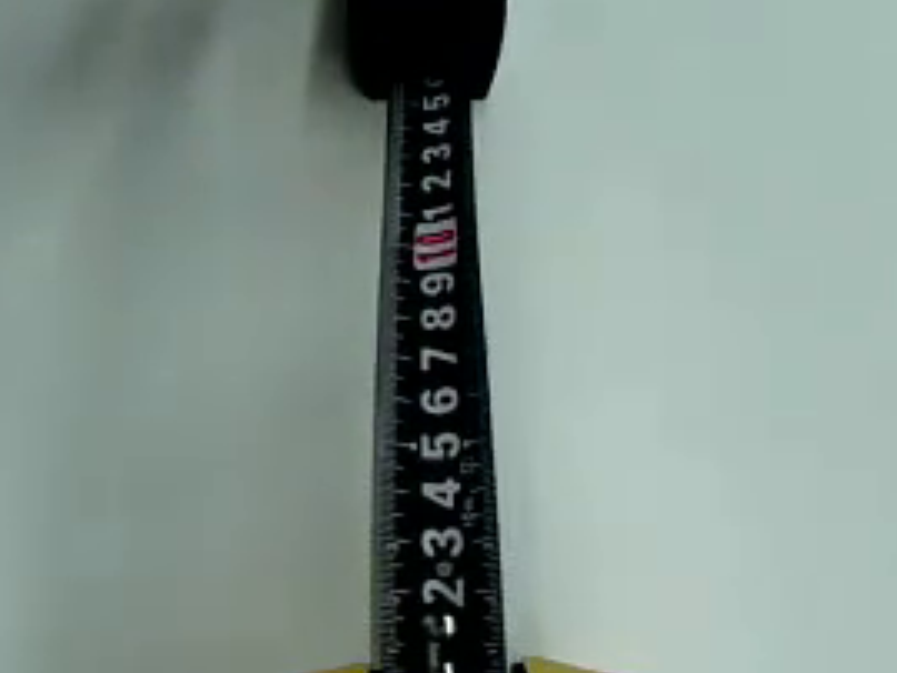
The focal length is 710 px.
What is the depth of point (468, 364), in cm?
14.0
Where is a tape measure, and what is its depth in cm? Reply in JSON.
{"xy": [438, 651], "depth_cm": 11.6}
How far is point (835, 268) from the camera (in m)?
0.175
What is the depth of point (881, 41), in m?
0.224
